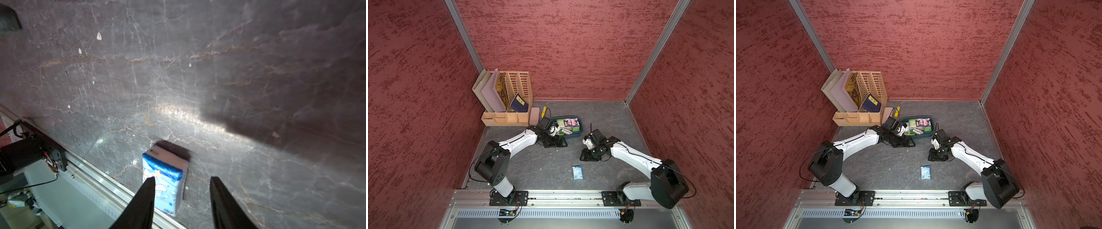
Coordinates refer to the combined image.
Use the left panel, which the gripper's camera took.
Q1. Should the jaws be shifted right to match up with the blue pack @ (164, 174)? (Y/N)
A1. N

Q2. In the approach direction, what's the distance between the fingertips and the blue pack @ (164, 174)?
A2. approx. 38 millimetres

